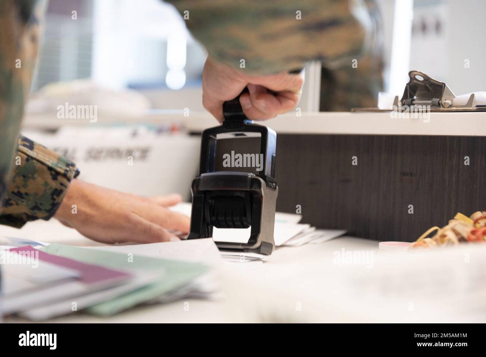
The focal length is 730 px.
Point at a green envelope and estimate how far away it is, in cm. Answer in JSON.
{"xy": [127, 264], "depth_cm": 59.3}
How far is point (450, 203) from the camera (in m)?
0.884
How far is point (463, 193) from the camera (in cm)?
87.2
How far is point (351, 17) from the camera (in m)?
0.367
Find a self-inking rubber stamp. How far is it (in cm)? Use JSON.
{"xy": [236, 183], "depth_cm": 73.3}
